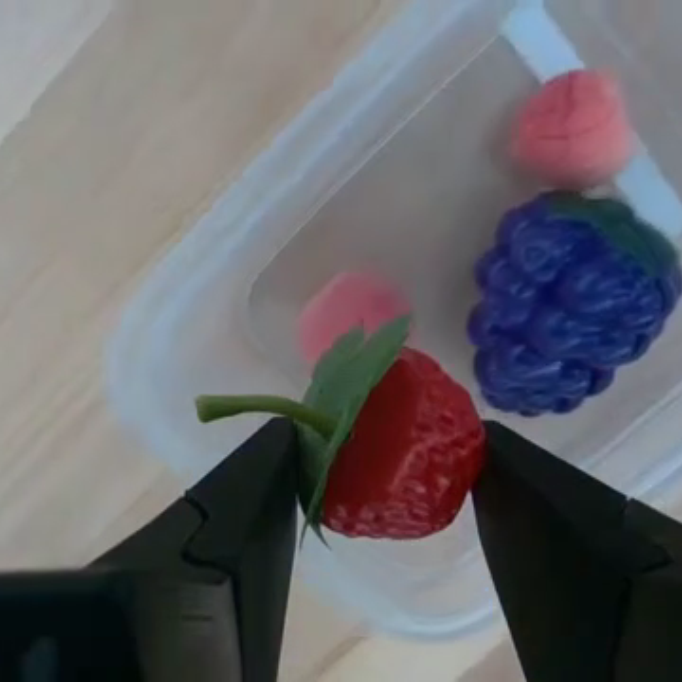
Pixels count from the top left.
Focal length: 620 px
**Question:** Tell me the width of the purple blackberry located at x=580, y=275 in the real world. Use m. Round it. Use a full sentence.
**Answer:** The width of the purple blackberry located at x=580, y=275 is 0.05 m.

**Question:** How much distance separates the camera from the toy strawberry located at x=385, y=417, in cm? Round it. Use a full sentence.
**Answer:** From where the picture was taken, the toy strawberry located at x=385, y=417 is about 10 cm away.

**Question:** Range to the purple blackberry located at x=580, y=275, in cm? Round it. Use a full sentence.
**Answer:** From the lens, the purple blackberry located at x=580, y=275 is about 14 cm away.

